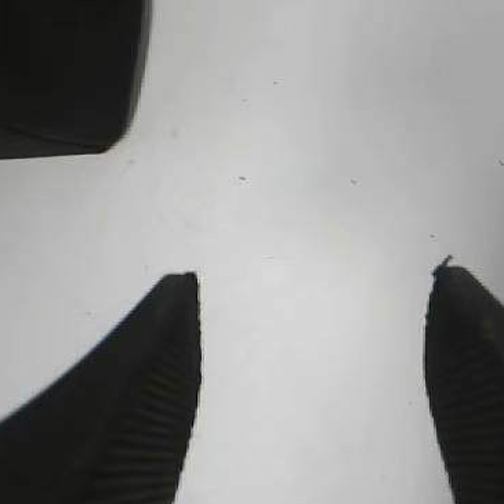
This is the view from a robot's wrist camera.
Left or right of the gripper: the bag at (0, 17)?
left
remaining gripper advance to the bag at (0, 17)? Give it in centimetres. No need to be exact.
14
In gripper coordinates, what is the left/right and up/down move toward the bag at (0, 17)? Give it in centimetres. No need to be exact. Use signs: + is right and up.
-10, 3
